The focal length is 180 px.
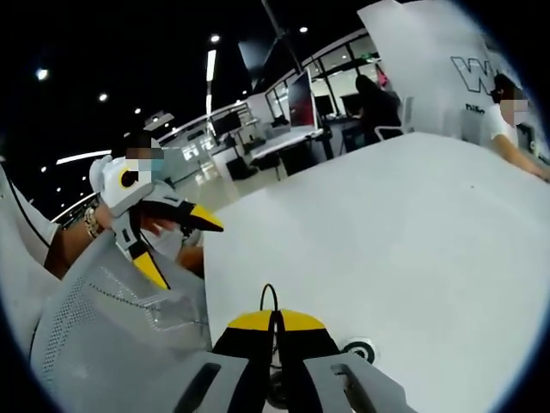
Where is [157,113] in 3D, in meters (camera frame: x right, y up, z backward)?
(-2.855, 2.514, -3.110)

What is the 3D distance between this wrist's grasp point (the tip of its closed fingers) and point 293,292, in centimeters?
9.4

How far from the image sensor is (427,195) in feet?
0.886

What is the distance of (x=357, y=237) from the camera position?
0.258 m

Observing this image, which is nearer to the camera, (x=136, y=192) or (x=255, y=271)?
(x=136, y=192)

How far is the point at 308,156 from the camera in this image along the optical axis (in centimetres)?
202.8

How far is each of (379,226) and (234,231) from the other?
0.959 feet

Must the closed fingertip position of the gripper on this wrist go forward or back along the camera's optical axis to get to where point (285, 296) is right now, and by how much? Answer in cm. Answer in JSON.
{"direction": "forward", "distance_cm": 8.7}

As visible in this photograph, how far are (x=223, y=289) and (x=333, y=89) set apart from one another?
415.1 cm

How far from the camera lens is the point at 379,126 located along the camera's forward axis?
1340 millimetres

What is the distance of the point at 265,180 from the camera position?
3.111 meters

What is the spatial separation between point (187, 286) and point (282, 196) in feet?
1.035

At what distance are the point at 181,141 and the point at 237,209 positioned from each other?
5.231m

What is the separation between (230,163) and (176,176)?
2369mm

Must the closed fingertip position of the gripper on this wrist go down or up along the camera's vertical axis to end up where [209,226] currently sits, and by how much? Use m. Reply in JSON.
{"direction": "up", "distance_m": 0.052}

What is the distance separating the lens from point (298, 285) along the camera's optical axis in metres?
0.221

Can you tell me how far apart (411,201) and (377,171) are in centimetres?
17.4

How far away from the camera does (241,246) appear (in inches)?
13.15

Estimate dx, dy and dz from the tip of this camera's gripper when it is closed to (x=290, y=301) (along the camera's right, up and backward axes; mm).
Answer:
(11, -39, -78)

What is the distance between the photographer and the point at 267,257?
0.285 meters

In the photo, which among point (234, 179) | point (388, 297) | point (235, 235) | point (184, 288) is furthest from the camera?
point (234, 179)

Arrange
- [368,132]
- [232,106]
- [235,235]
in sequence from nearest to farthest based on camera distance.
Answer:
[235,235]
[368,132]
[232,106]

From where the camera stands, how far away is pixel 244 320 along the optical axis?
82mm

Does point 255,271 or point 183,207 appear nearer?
point 183,207

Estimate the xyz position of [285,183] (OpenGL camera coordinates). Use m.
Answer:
(0.026, 0.105, -0.543)

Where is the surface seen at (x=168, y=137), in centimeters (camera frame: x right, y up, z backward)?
(-317.8, 236.2, -422.5)
